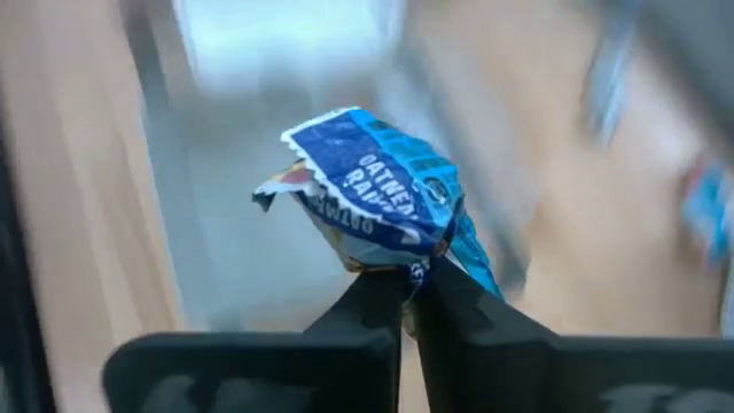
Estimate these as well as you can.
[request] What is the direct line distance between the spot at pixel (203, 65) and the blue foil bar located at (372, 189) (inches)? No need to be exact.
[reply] A string stretched from the spot at pixel (203, 65) to the blue foil bar located at (372, 189) would measure 17 in.
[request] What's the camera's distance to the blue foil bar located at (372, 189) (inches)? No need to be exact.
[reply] Seen from the camera, the blue foil bar located at (372, 189) lies at a depth of 3 in.
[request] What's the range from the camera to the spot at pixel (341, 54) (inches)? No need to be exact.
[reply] From where the picture was taken, the spot at pixel (341, 54) is about 18 in away.
